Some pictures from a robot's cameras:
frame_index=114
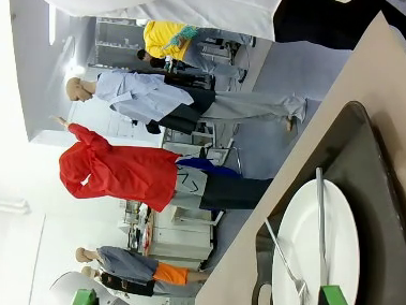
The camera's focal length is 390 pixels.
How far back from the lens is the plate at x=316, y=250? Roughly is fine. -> ~0.5m
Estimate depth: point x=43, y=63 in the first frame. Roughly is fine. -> ~4.1m
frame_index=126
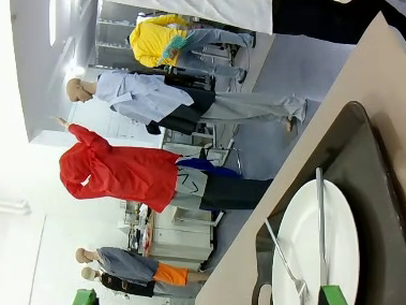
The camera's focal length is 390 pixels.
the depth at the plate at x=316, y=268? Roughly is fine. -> ~0.5m
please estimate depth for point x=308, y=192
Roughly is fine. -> ~0.6m
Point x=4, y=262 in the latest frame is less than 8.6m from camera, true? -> yes
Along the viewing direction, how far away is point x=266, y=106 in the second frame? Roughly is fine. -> ~2.5m
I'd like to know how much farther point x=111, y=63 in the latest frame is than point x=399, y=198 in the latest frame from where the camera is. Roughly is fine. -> ~4.4m
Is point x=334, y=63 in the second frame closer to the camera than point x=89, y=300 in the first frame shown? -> no
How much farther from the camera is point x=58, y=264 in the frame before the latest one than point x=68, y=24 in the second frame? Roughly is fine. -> 0.8m
